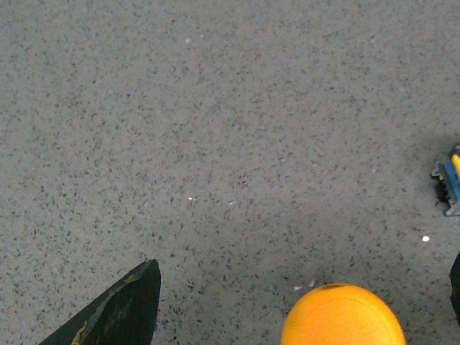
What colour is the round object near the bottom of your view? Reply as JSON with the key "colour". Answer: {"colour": "orange"}
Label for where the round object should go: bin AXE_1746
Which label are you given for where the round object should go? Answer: Bin AXE_1746
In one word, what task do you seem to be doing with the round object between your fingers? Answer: Grasping
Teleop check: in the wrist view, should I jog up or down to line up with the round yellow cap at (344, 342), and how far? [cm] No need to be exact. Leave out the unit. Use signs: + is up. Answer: -2
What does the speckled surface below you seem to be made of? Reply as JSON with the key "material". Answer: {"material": "stone"}
